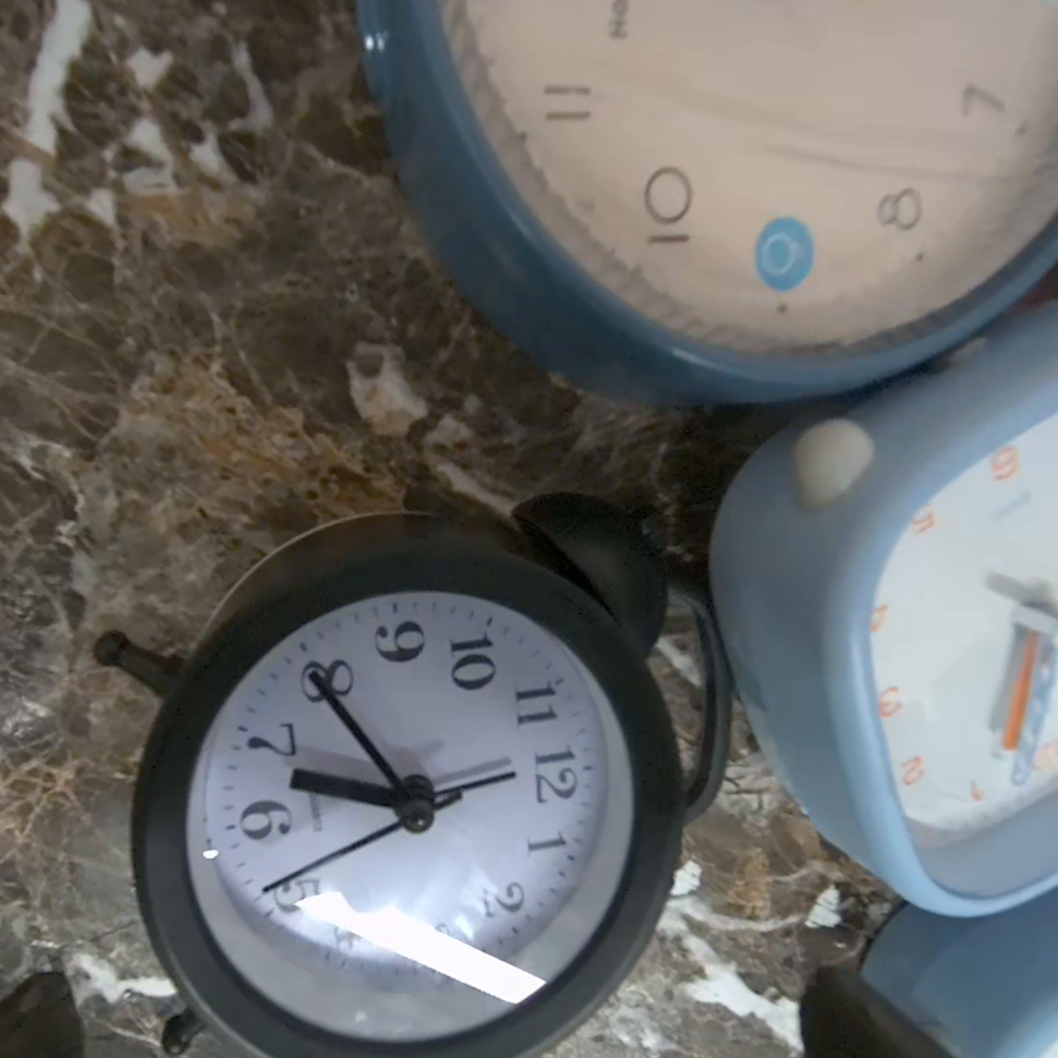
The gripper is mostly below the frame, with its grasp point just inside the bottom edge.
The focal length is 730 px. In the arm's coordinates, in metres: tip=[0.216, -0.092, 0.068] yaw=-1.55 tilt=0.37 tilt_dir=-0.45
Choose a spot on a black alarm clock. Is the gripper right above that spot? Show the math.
Black alarm clock: pixel (414, 799)
Going straight down, the gripper lands at: (411, 908)
Error right in the image ≈ 0.000 m
Error up in the image ≈ 0.017 m
Image right, in the arm's axes = (cos(yaw), sin(yaw)) = (cos(-1.55), sin(-1.55)) = (0.021, -1.000)
Image up, in the arm's axes = (-sin(yaw), cos(yaw)) = (1.000, 0.021)
Move = error right * image right + error up * image up = 0.000 * (0.021, -1.000) + 0.017 * (1.000, 0.021) = (0.017, 0.000) m
New position = tip + move = (0.216, -0.092) + (0.017, 0.000) = (0.233, -0.092) m
Length of the move = sqrt(0.017^2 + 0.000^2) = 0.017 m
Lined up (within 0.02 m)? 0.017 < 0.02, so yes
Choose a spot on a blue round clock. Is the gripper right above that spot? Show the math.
Blue round clock: pixel (748, 168)
Going straight down, the gripper lands at: (411, 908)
Error right in the image ≈ 0.054 m
Error up in the image ≈ 0.110 m
Image right, in the arm's axes = (cos(yaw), sin(yaw)) = (cos(-1.55), sin(-1.55)) = (0.021, -1.000)
Image up, in the arm's axes = (-sin(yaw), cos(yaw)) = (1.000, 0.021)
Move = error right * image right + error up * image up = 0.054 * (0.021, -1.000) + 0.110 * (1.000, 0.021) = (0.111, -0.052) m
New position = tip + move = (0.216, -0.092) + (0.111, -0.052) = (0.327, -0.144) m
Length of the move = sqrt(0.111^2 + (-0.052)^2) = 0.123 m
Lined up (within 0.02 m)? 0.123 >= 0.02, so no
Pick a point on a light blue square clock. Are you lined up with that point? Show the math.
Light blue square clock: pixel (1009, 562)
Going straight down, the gripper lands at: (411, 908)
Error right in the image ≈ 0.104 m
Error up in the image ≈ 0.051 m
Image right, in the arm's axes = (cos(yaw), sin(yaw)) = (cos(-1.55), sin(-1.55)) = (0.021, -1.000)
Image up, in the arm's axes = (-sin(yaw), cos(yaw)) = (1.000, 0.021)
Move = error right * image right + error up * image up = 0.104 * (0.021, -1.000) + 0.051 * (1.000, 0.021) = (0.053, -0.103) m
New position = tip + move = (0.216, -0.092) + (0.053, -0.103) = (0.269, -0.195) m
Length of the move = sqrt(0.053^2 + (-0.103)^2) = 0.116 m
Lined up (within 0.02 m)? 0.116 >= 0.02, so no
